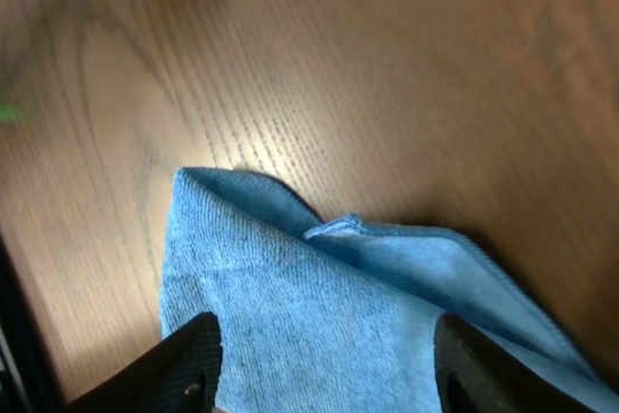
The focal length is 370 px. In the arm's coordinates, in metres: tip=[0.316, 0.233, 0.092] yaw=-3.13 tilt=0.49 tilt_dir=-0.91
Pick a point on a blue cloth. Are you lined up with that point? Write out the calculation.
Blue cloth: at (328, 293)
Where the gripper would land: (382, 268)
Error right in the image: about -0.021 m
Error up in the image: about -0.010 m
Image right, in the arm's axes = (cos(yaw), sin(yaw)) = (cos(-3.13), sin(-3.13)) = (-1.000, -0.012)
Image up, in the arm's axes = (-sin(yaw), cos(yaw)) = (0.012, -1.000)
Move = error right * image right + error up * image up = -0.021 * (-1.000, -0.012) + (-0.010) * (0.012, -1.000) = (0.021, 0.010) m
Target = tip + move = (0.316, 0.233) + (0.021, 0.010) = (0.337, 0.243) m
Length of the move = sqrt(0.021^2 + 0.010^2) = 0.023 m
Lined up (within 0.02 m)? 0.023 >= 0.02, so no
